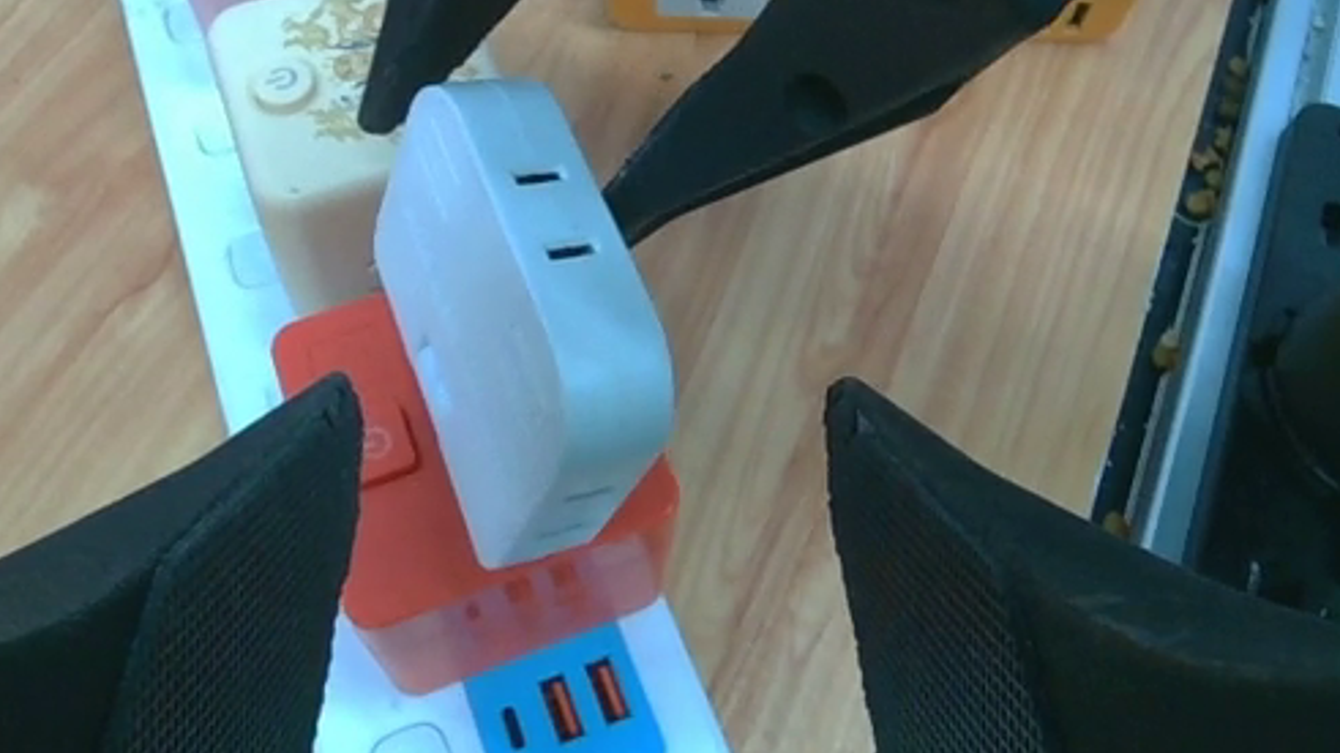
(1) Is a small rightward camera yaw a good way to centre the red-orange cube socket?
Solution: no
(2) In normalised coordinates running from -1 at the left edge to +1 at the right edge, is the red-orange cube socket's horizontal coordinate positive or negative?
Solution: negative
